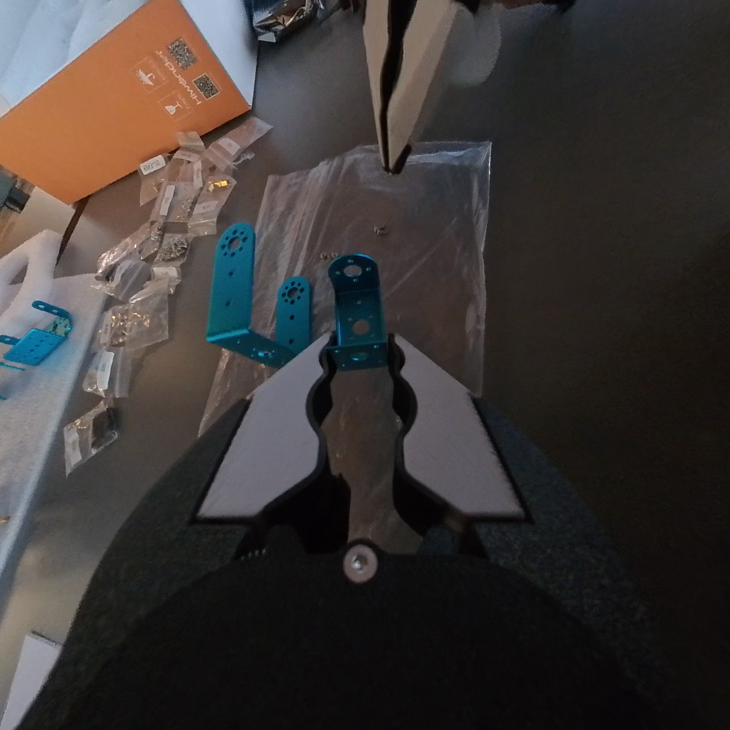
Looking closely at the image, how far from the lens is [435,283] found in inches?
6.90

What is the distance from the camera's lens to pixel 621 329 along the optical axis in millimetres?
137

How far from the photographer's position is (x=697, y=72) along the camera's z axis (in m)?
0.16

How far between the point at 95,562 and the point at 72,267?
0.31 m

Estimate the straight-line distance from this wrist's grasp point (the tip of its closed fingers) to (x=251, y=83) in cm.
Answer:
32.1

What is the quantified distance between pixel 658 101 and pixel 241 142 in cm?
30.0

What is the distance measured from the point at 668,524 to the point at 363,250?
0.643 ft

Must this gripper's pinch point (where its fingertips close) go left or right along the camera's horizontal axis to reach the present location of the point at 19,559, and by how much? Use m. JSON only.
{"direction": "left", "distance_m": 0.263}

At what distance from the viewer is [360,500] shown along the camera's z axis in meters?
0.15

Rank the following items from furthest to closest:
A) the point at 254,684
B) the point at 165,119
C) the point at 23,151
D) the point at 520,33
the point at 23,151 → the point at 165,119 → the point at 520,33 → the point at 254,684

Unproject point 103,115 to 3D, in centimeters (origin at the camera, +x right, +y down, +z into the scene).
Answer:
(-24.8, -23.7, 29.0)

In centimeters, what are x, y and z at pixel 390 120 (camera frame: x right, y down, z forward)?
(1.3, -12.3, 15.4)

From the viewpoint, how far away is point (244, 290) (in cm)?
14.9

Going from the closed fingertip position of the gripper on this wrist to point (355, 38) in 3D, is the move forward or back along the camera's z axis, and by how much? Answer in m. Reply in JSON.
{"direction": "forward", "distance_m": 0.118}

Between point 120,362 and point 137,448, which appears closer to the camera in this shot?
point 137,448

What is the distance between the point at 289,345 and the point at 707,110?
9.74 inches

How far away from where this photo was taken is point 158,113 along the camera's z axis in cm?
29.2

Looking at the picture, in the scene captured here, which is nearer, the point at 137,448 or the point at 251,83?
the point at 137,448

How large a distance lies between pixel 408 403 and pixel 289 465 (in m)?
0.04

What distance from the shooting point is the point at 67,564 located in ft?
0.70

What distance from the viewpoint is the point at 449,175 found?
193 millimetres

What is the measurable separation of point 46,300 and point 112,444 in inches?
8.36

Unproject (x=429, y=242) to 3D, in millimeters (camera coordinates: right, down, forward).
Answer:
(39, -74, 185)

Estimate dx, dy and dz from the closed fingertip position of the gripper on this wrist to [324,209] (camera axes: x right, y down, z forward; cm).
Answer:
(-3.0, -9.9, 7.1)

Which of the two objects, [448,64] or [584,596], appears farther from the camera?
[448,64]

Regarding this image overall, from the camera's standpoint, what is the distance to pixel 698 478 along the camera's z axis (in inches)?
4.49

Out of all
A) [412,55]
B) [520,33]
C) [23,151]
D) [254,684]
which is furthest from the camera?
[23,151]
